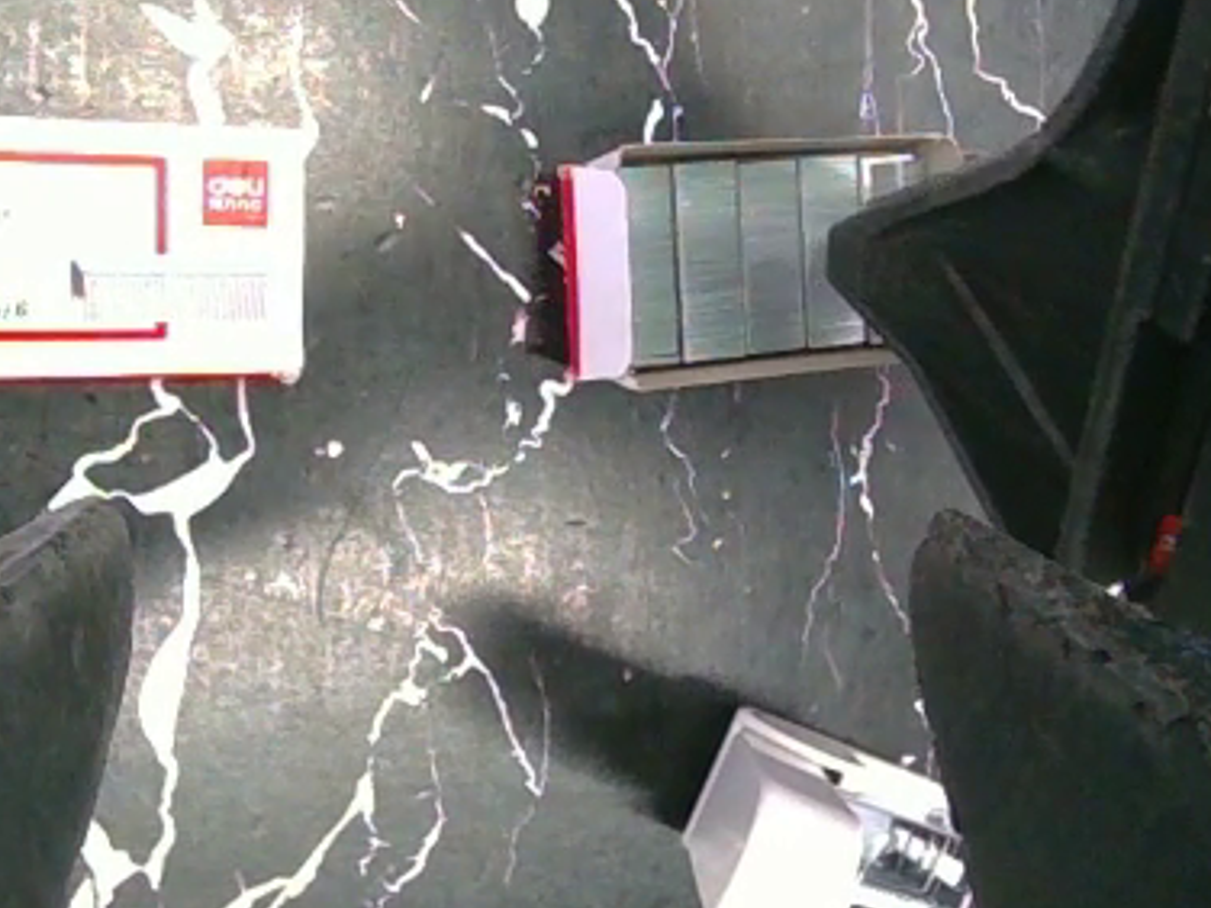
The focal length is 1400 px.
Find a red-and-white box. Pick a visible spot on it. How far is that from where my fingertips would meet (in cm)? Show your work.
Where the fingertips would meet: pixel (516, 540), depth ≈ 14.9 cm
Red-and-white box: pixel (37, 249), depth ≈ 19.6 cm
Ahead = object depth − fingertip depth = 19.6 − 14.9 = 4.7 cm
Right of the fingertips ≈ -6.8 cm
Down from the fingertips ≈ -3.5 cm
Straight-line distance = √(ahead² + right² + down²) = √(4.7² + (-6.8)² + (-3.5)²) = 9.0 cm
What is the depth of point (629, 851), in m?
0.260
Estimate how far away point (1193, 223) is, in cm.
14.0
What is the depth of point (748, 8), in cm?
25.2
